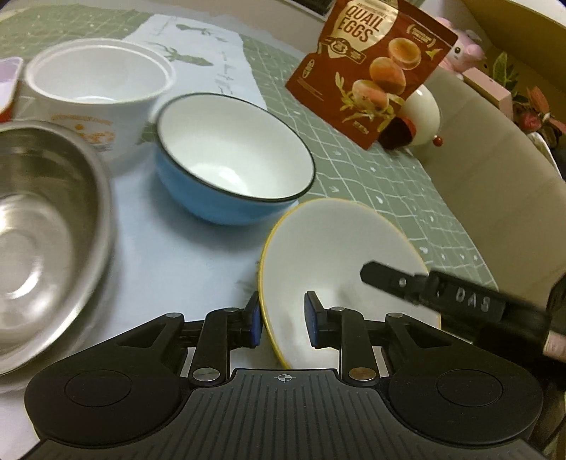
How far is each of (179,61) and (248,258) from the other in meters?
0.410

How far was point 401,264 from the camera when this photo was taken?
201mm

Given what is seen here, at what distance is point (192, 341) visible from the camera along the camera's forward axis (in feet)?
0.284

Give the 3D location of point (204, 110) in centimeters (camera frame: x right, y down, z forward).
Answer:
(-7.2, -11.2, 21.5)

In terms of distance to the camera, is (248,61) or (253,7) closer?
(248,61)

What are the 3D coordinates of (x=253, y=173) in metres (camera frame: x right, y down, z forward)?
(-0.030, -0.059, 0.256)

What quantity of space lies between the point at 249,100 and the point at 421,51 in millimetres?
382

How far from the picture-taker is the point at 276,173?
0.787 feet

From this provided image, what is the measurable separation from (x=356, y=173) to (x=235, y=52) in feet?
1.468

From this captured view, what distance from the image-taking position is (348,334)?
8.2 cm

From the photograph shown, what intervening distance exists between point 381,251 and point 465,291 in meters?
0.090

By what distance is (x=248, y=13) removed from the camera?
1435mm

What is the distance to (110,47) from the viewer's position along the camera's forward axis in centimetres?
19.1

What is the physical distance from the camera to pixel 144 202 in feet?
0.629

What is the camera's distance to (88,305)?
10.5 cm

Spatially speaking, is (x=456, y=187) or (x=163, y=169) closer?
(x=163, y=169)

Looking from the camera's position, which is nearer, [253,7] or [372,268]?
[372,268]
